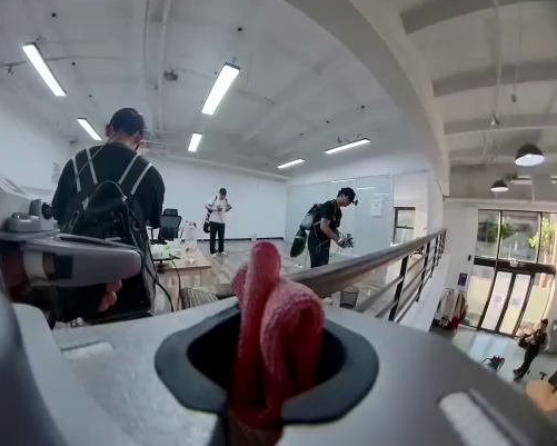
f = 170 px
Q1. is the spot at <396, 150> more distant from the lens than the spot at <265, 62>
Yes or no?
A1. yes

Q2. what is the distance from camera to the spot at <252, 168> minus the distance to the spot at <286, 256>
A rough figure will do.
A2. roughly 1.1 m

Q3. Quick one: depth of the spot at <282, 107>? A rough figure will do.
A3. roughly 3.4 m

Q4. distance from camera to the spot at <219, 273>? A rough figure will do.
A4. roughly 3.1 m

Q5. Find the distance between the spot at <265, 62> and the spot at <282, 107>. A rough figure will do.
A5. roughly 1.3 m

